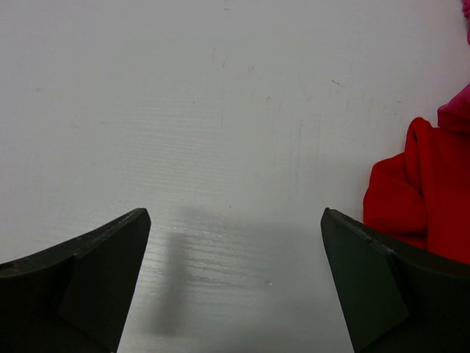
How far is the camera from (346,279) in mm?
114

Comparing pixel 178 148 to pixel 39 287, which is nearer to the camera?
pixel 39 287

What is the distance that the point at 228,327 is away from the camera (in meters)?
0.157

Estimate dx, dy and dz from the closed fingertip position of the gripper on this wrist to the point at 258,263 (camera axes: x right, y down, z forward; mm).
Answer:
(16, 31, 21)

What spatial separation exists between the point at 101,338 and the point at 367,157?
18.1cm

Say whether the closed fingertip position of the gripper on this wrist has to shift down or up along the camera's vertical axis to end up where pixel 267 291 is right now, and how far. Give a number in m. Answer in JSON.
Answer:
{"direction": "down", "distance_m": 0.045}

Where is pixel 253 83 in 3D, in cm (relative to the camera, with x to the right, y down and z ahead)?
(1.6, -7.1, 22.4)

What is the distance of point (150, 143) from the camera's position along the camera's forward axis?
0.678 feet

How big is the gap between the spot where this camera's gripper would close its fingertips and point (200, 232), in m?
0.039

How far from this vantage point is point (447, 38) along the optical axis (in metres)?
0.234

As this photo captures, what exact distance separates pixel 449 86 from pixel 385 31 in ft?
0.226

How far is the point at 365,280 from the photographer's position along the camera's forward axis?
97 millimetres

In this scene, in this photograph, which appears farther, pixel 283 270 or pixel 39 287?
pixel 283 270

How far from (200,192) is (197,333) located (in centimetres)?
8.2

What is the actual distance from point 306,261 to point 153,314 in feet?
0.303

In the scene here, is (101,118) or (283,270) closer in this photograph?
(283,270)

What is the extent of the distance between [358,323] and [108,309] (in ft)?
0.298

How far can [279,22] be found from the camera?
25.1 cm

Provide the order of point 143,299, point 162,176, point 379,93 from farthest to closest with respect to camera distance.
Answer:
point 379,93 → point 162,176 → point 143,299

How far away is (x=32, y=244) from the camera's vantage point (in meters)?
0.180

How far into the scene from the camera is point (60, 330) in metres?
0.077

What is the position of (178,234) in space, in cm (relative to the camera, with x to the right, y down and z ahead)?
(-3.4, 3.6, 17.9)

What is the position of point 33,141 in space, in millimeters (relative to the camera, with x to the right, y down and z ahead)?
(-147, -25, 212)

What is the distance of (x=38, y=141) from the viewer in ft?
0.692

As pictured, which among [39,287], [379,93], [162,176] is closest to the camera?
[39,287]

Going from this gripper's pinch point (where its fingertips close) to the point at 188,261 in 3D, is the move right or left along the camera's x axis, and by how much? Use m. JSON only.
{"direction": "left", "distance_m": 0.026}

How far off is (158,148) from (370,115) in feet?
0.504
